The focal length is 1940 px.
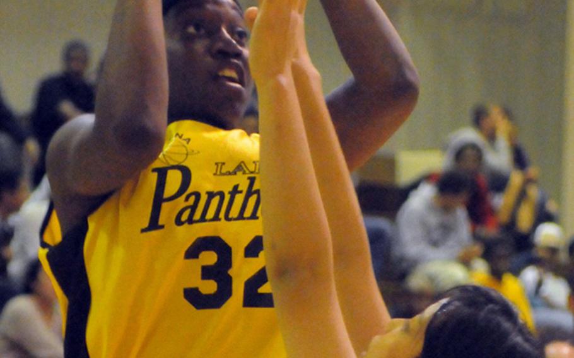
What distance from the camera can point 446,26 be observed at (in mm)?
19952

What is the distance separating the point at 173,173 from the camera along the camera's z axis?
3.50 meters

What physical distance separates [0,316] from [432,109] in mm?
11967

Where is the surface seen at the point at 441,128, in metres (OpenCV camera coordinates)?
(1.58, -0.52, 19.85)

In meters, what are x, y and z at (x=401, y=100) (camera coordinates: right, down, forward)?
(0.21, -0.15, 3.62)

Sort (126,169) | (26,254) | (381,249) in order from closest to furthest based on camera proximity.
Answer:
(126,169)
(26,254)
(381,249)

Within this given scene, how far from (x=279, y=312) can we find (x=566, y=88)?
651 inches

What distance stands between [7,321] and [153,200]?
4.65 meters

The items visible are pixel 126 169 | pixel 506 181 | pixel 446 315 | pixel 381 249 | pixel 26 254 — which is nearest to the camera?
pixel 446 315

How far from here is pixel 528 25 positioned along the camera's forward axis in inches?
810

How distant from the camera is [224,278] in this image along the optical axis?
3486mm

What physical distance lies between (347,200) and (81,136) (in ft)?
2.19

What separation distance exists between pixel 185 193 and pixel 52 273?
300 mm

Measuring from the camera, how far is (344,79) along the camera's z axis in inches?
681

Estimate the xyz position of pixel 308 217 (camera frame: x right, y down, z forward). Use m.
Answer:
(0.03, 0.05, 2.61)

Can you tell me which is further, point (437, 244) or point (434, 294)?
point (437, 244)

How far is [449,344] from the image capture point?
2517 millimetres

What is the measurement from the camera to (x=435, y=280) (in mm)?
9870

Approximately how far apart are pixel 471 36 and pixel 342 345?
17.9m

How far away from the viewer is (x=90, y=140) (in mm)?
3288

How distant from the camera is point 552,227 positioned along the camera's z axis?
1337 centimetres

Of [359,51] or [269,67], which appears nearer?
[269,67]

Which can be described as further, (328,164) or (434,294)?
(434,294)
